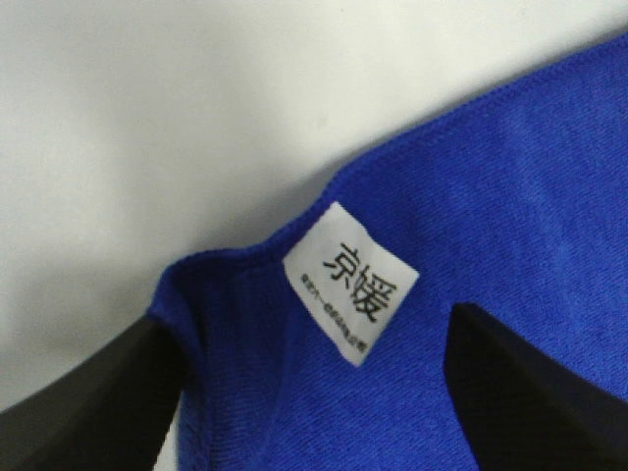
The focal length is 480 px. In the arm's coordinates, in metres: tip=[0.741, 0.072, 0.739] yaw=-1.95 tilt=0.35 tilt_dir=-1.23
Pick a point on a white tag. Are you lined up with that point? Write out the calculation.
White tag: at (349, 282)
Going straight down, the gripper lands at: (302, 328)
Offset right in the picture ~ 0.012 m
Offset up in the picture ~ 0.013 m
Picture right, in the arm's axes = (cos(yaw), sin(yaw)) = (cos(-1.95), sin(-1.95)) = (-0.370, -0.929)
Picture up, in the arm's axes = (-sin(yaw), cos(yaw)) = (0.929, -0.370)
Move = offset right * picture right + offset up * picture up = 0.012 * (-0.370, -0.929) + 0.013 * (0.929, -0.370) = (0.008, -0.016) m
Target = tip + move = (0.741, 0.072) + (0.008, -0.016) = (0.749, 0.056) m
Distance to move = sqrt(0.008**2 + (-0.016)**2) = 0.018 m
Lined up (within 0.02 m)? 0.018 < 0.02, so yes
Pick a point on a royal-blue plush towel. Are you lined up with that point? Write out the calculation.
Royal-blue plush towel: at (497, 200)
Going straight down, the gripper lands at: (302, 328)
Offset right in the picture ~ 0.059 m
Offset up in the picture ~ 0.034 m
Picture right, in the arm's axes = (cos(yaw), sin(yaw)) = (cos(-1.95), sin(-1.95)) = (-0.370, -0.929)
Picture up, in the arm's axes = (-sin(yaw), cos(yaw)) = (0.929, -0.370)
Move = offset right * picture right + offset up * picture up = 0.059 * (-0.370, -0.929) + 0.034 * (0.929, -0.370) = (0.010, -0.067) m
Target = tip + move = (0.741, 0.072) + (0.010, -0.067) = (0.751, 0.005) m
Distance to move = sqrt(0.010**2 + (-0.067)**2) = 0.068 m
Lined up (within 0.02 m)? 0.068 >= 0.02, so no
